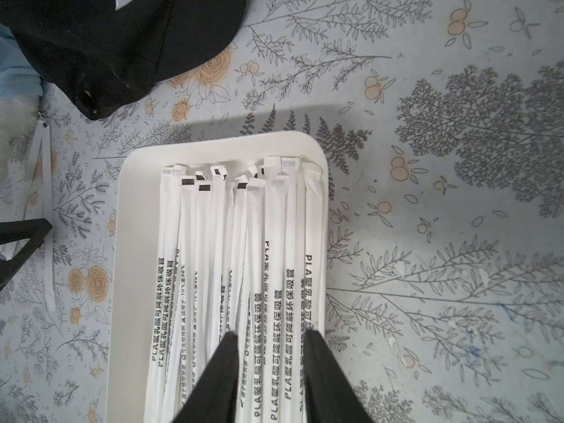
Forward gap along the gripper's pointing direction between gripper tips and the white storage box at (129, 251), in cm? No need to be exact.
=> 12 centimetres.
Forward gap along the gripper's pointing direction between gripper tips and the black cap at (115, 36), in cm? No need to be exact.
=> 20 centimetres.
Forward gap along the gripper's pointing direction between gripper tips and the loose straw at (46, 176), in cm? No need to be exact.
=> 25 centimetres.
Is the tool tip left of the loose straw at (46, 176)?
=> No.
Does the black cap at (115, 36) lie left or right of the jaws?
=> Left.
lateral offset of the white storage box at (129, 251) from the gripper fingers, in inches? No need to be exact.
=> Left by 5 inches.
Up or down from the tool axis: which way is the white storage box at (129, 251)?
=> Down.
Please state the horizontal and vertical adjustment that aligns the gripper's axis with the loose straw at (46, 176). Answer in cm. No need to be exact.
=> Left by 31 centimetres, down by 3 centimetres.
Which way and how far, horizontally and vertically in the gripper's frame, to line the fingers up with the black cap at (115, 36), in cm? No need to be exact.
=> Left by 14 centimetres, up by 12 centimetres.
